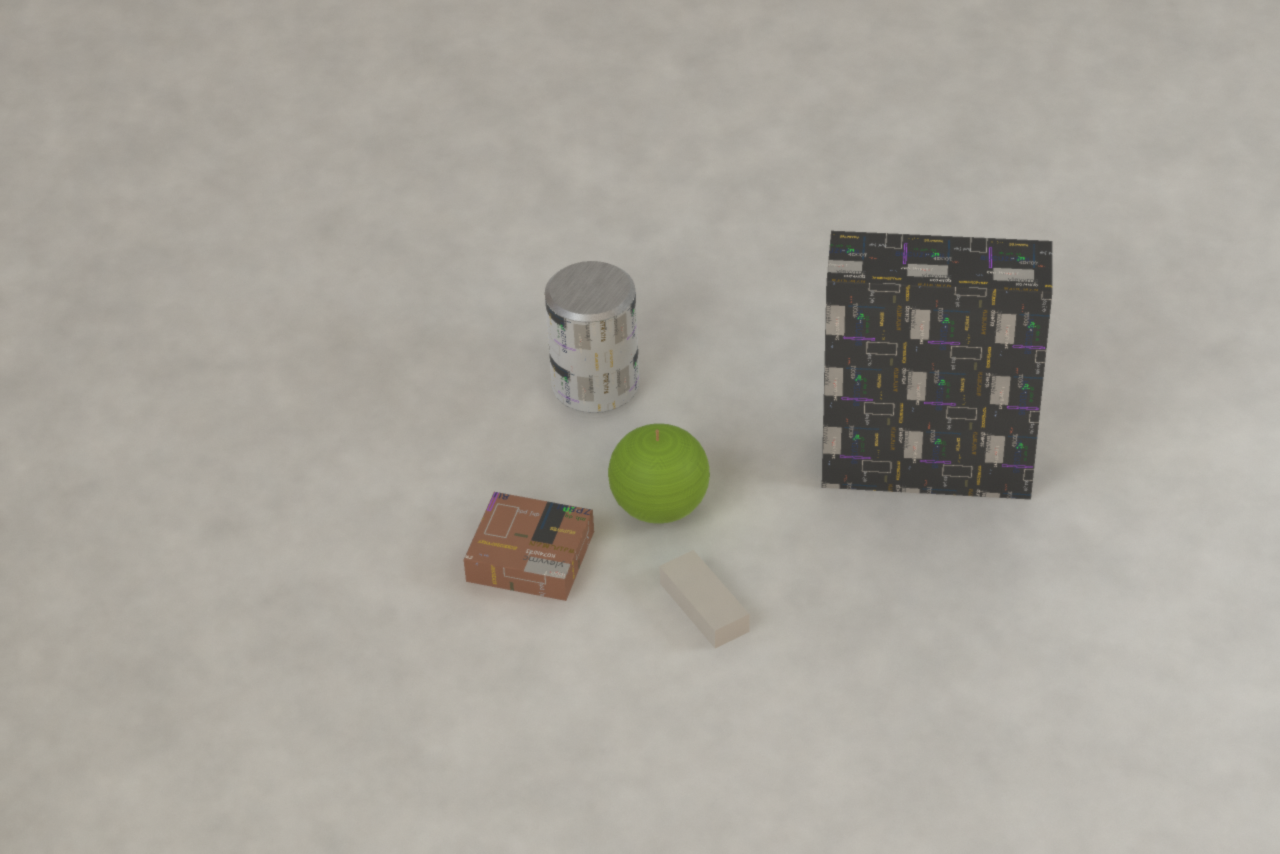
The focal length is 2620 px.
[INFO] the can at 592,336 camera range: 6.9 ft
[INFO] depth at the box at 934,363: 6.6 ft
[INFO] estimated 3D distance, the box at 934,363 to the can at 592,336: 0.9 ft
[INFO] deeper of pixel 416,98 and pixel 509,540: Pixel 416,98
